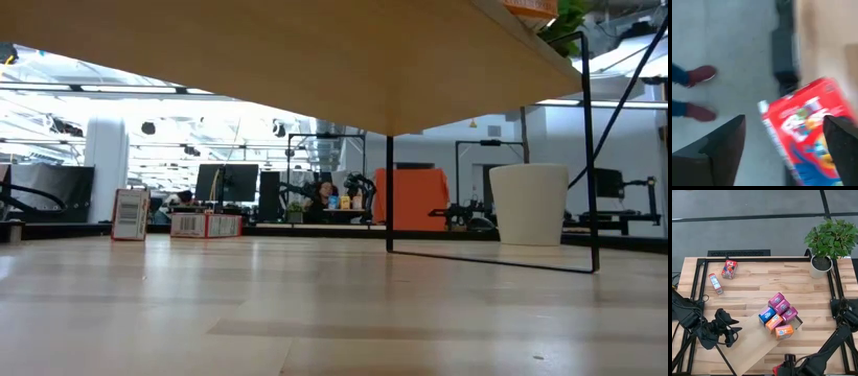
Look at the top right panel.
Q1. How much left-right adjustment before the fingers are lined up with the red cereal box located at column 809, row 124? I need it in centimeters. Digits only. Use signs: + is right.
A1. 2.1

Q2. How far does the arm still need to advance before the fingertips are even with the red cereal box located at column 809, row 124? I need it in centimeters. Digits only.
A2. 2.4

